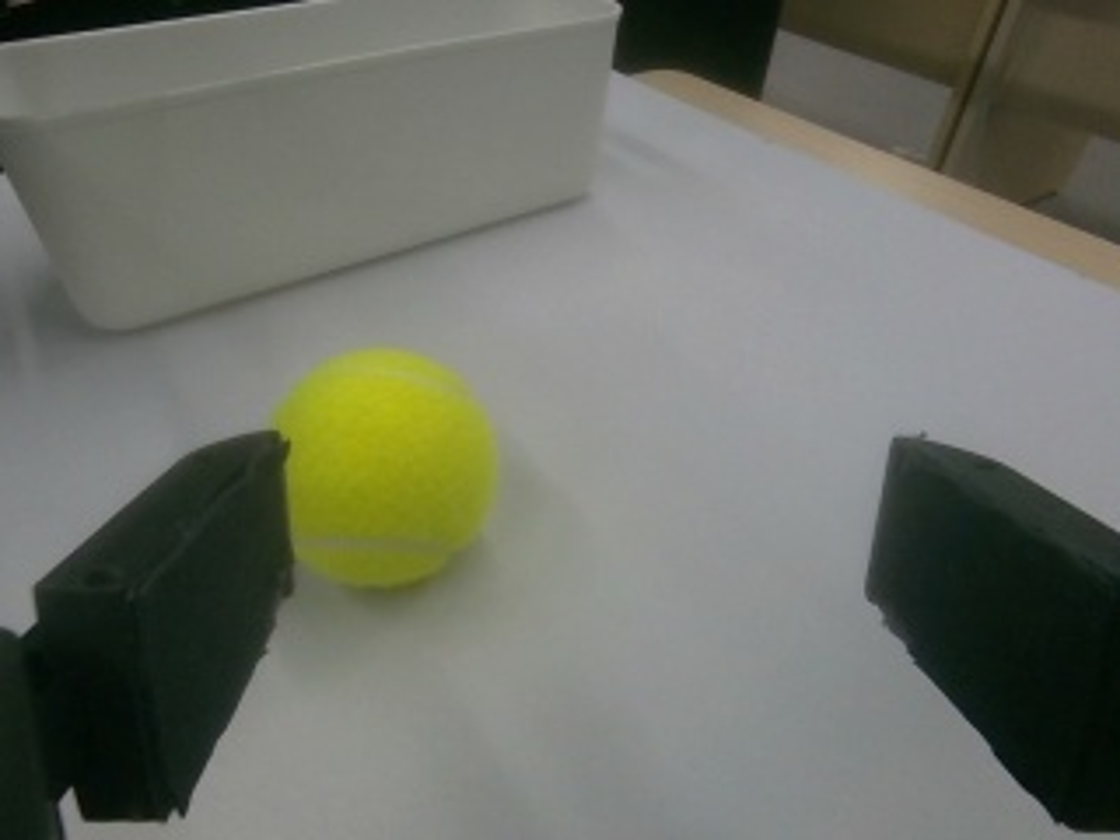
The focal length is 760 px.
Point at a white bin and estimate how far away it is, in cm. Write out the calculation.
Pixel: (295, 159)
Edge pixels: (6, 169), (597, 158)
Size in pixels = sqrt((597 - 6)**2 + (169 - 158)**2) = 591 px
True size ~ 26.5 cm
Depth = focal length * true size / size in pixels = 760 * 26.5 / 591 = 34.1 cm
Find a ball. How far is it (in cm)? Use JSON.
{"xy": [386, 463], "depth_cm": 18.7}
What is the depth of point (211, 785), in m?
0.184
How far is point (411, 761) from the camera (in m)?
0.190
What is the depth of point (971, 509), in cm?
7.8
